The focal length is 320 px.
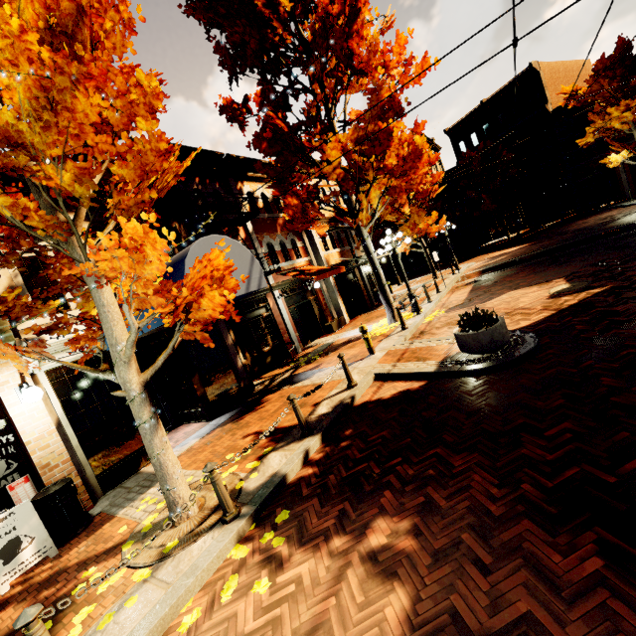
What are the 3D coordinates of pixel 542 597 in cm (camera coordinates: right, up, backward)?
(164, -205, -233)

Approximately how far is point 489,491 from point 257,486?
3279mm

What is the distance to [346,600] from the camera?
286 cm

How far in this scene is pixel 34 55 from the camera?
10.9 feet

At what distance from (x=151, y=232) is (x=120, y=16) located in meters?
3.37

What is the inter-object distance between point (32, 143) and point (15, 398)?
16.2 ft

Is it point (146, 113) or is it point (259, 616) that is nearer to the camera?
point (259, 616)

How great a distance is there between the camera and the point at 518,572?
2.55 meters

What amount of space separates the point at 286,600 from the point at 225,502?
63.5 inches

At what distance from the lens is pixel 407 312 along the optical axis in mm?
14367

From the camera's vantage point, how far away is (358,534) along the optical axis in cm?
353

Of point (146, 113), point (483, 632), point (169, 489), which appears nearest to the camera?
point (483, 632)

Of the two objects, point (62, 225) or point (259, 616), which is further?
point (62, 225)

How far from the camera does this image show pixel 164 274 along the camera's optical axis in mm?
5965

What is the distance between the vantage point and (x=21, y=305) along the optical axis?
4996 millimetres

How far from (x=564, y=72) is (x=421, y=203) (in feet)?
86.0

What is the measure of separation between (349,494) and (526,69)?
4078 cm

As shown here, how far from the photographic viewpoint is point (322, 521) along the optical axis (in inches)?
154

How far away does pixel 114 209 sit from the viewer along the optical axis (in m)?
4.38

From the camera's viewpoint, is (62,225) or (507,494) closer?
(507,494)

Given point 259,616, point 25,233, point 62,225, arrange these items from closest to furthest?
point 259,616 → point 62,225 → point 25,233

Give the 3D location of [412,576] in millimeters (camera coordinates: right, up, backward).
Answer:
(846, -2307, -2834)

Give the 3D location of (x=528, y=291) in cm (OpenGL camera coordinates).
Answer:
(700, 88, -1059)
